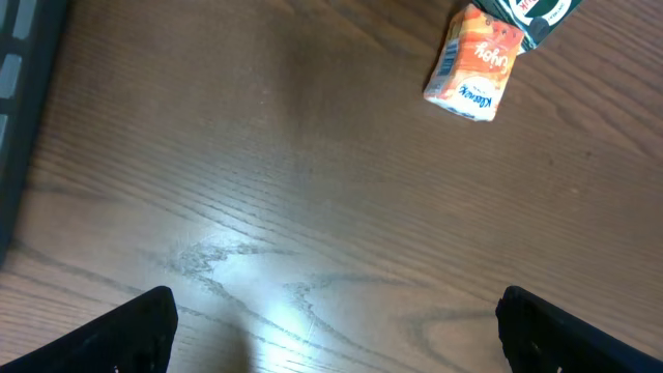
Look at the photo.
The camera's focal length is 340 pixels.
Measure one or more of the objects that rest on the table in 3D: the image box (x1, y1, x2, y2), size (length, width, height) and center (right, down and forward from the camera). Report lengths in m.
orange tissue packet: [424, 4, 524, 121], [0.075, 0.053, 0.035], [0.108, -0.093, 0.266] m

